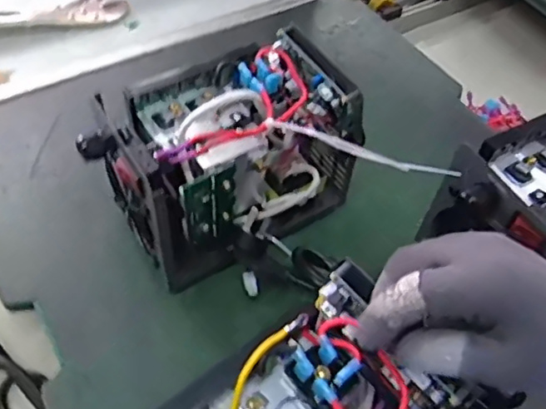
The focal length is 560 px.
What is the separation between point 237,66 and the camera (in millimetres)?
487

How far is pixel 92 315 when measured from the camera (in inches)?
20.21

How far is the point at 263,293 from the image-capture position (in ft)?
1.676

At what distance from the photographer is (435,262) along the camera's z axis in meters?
0.295

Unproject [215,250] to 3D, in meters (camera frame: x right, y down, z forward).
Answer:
(-0.053, 0.042, 0.510)

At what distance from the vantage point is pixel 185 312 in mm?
518

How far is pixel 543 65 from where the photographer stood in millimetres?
897

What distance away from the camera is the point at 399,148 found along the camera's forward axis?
75.3 cm

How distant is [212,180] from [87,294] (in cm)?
18.5

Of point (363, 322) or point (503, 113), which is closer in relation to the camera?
point (363, 322)

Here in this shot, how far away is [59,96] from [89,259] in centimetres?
23.6

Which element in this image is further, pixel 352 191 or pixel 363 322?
pixel 352 191

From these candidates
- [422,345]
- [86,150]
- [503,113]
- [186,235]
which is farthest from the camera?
[503,113]

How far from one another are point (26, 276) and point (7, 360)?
8.4 cm

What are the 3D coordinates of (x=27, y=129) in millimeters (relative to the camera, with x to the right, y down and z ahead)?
(-280, -86, 635)

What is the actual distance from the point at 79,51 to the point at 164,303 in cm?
39.5

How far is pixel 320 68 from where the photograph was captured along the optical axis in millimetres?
480

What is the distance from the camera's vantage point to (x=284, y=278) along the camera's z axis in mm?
507

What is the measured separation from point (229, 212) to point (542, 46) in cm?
66.5

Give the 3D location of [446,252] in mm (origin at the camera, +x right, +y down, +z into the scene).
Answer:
(92, 25, 296)

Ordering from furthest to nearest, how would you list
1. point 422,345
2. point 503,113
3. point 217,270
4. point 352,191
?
point 503,113 > point 352,191 > point 217,270 > point 422,345

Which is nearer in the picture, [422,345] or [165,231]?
[422,345]
